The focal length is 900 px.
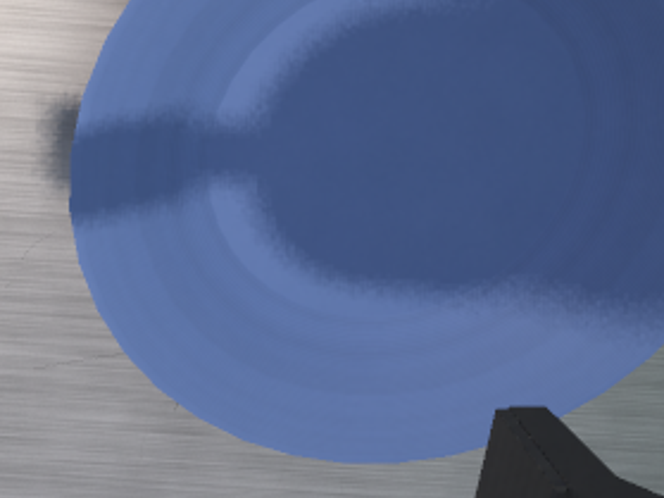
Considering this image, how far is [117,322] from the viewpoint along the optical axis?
27.1 centimetres

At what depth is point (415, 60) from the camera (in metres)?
0.279

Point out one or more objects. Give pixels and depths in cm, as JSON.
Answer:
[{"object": "plate", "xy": [424, 137], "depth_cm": 29.2}]

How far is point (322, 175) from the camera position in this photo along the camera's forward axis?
289 millimetres

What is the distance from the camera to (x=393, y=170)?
0.294 m
